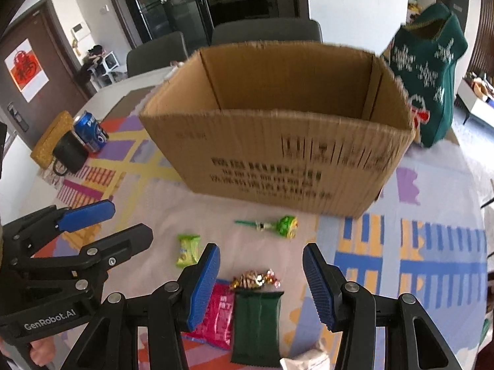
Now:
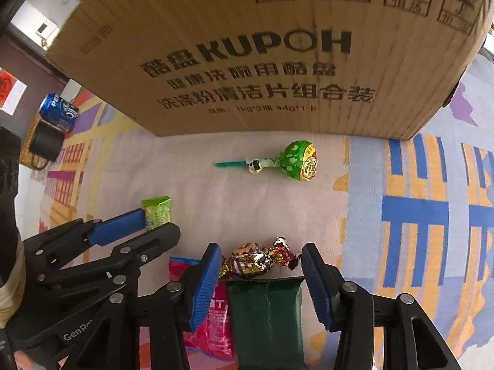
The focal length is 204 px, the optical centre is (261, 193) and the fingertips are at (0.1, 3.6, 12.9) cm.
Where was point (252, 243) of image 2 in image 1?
[254, 270]
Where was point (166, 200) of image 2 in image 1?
[197, 237]
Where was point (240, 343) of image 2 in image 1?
[237, 336]
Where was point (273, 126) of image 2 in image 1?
[274, 203]
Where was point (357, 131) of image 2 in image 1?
[324, 212]
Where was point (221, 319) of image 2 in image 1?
[228, 317]
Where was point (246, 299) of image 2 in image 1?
[246, 304]
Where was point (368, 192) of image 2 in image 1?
[327, 248]
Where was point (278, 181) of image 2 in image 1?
[273, 237]
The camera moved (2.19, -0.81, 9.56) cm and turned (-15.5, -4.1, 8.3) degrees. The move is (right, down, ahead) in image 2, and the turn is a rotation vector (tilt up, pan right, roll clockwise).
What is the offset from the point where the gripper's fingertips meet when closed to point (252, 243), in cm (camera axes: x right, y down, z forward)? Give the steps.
In image 1: (254, 270)
Lens distortion: too large to triangulate
Depth ~ 12.9 cm
Right of the camera = (x - centre x) * depth / focal length = (252 - 261) * 12.9 / 204 = -0.6 cm
Down from the camera = (y - centre y) * depth / focal length = (243 - 193) * 12.9 / 204 = 3.2 cm
From the fingertips = (right, down, depth) - fingertips = (-0.6, 3.2, 12.9) - (0.1, 3.6, 12.9) = (-0.7, -0.4, 0.0) cm
Would the fingertips close on that exact spot? yes
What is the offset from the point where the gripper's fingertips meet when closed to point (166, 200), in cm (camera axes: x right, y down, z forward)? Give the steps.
In image 1: (197, 237)
Lens distortion: too large to triangulate
Depth ~ 15.7 cm
Right of the camera ~ -7.9 cm
Down from the camera ~ 0.6 cm
From the fingertips = (right, down, depth) - fingertips = (-7.9, 0.6, 15.7) - (0.1, 3.6, 12.9) = (-8.0, -3.0, 2.8) cm
Would the fingertips close on that exact spot? no
